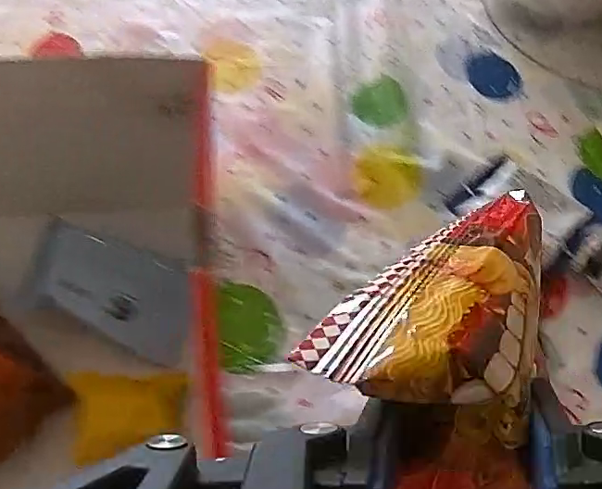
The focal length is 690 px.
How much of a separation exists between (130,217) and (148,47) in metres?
0.154

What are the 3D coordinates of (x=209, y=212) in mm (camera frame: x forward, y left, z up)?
(272, 36, 12)

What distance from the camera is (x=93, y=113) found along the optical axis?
0.327 m

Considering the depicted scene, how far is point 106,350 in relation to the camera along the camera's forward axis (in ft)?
1.096

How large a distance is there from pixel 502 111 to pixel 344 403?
246mm

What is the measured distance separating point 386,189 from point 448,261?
10.92 inches

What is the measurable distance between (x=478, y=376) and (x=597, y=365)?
27.1 centimetres

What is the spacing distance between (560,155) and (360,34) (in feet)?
0.566

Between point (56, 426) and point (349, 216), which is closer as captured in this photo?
point (56, 426)

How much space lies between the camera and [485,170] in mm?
410

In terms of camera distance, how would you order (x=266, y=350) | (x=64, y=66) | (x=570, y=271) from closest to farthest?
(x=64, y=66), (x=266, y=350), (x=570, y=271)

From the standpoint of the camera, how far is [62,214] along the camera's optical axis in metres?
0.378

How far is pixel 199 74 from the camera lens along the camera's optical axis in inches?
12.28

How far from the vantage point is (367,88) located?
463 millimetres

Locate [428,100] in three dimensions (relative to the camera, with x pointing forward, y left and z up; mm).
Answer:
(462, -85, 99)

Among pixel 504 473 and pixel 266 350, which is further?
pixel 266 350

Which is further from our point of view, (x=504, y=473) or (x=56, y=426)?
(x=56, y=426)

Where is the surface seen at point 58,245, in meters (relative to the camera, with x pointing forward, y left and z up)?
(0.344, 0.126, -0.001)

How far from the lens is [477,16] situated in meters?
0.528

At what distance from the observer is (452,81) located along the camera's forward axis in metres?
0.477

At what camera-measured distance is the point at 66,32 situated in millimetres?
478

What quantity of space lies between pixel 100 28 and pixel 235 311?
25.7 centimetres

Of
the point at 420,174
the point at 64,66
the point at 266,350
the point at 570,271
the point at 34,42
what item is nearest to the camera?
the point at 64,66
